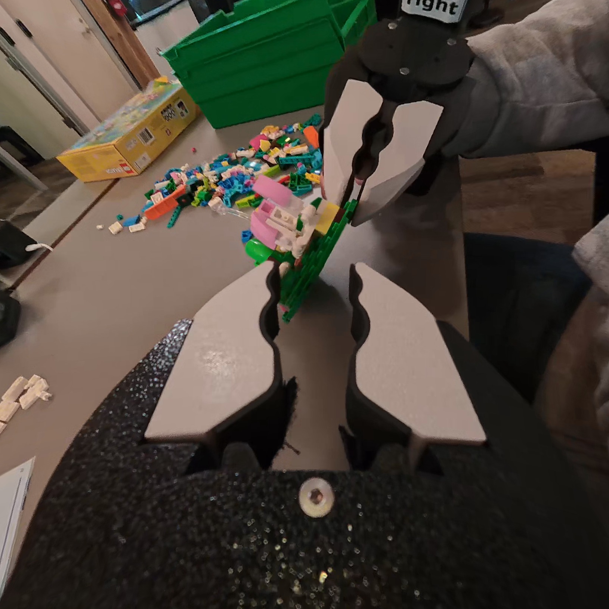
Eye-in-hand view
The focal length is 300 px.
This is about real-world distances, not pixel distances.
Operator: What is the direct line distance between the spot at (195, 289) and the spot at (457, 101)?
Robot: 26.2 centimeters.
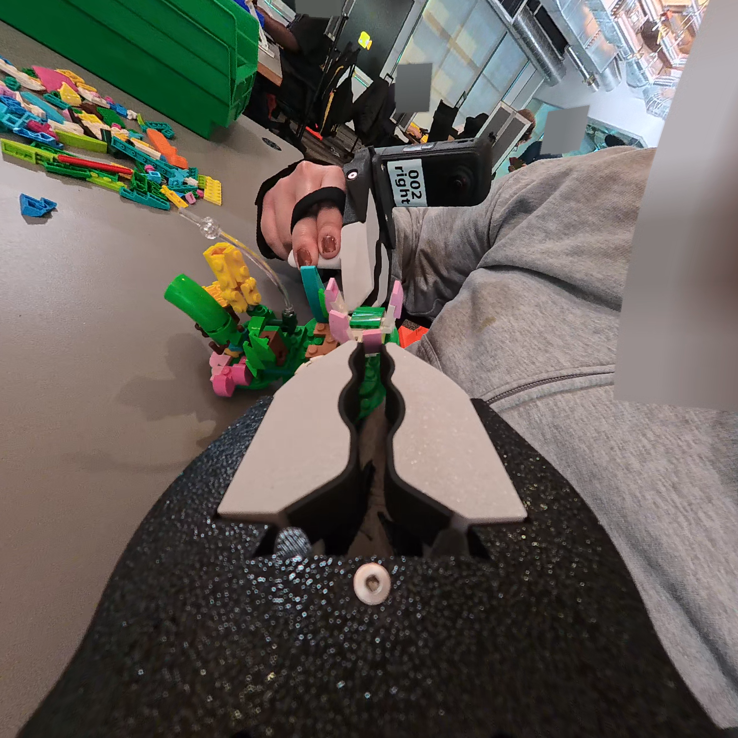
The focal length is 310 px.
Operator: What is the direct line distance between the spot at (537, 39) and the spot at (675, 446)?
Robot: 708.5 centimeters.
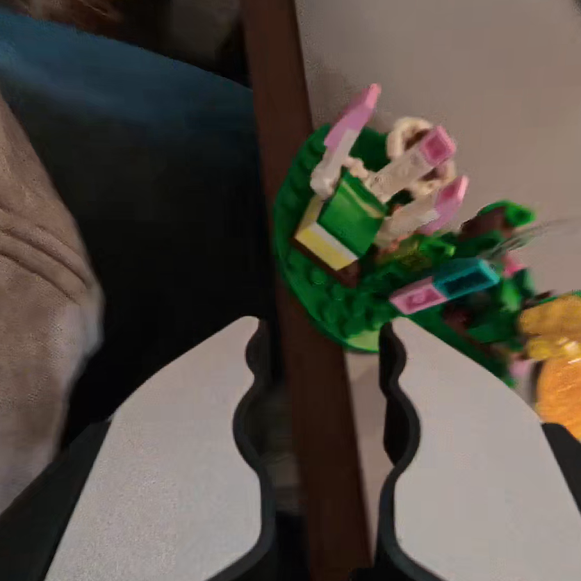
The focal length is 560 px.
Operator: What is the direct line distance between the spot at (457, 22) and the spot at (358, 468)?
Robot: 20.6 centimeters.
